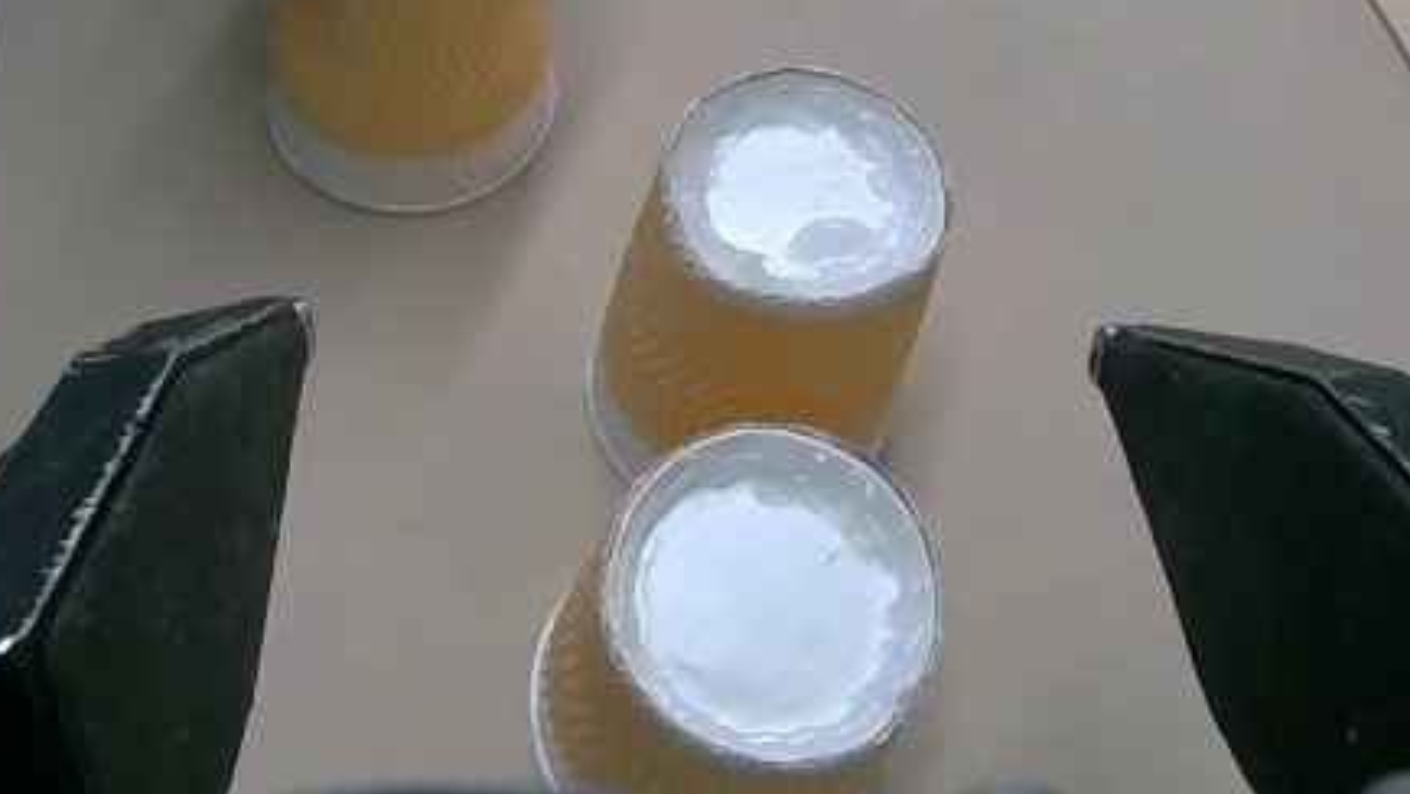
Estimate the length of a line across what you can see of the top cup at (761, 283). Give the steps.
True size ≈ 5.7 cm
Opposite edges: (631, 242), (916, 333)
Size in pixels = √((916 - 631)² + (333 - 242)²) = 299 px
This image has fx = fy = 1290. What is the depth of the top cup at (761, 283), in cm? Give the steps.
Distance = focal length × true size / size in pixels = 1290 × 5.7 / 299 = 24.6 cm
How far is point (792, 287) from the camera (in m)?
0.221
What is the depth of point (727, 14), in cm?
36.4
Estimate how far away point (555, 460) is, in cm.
29.2
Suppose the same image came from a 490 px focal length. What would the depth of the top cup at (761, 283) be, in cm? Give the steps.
Distance = focal length × true size / size in pixels = 490 × 5.7 / 299 = 9.3 cm
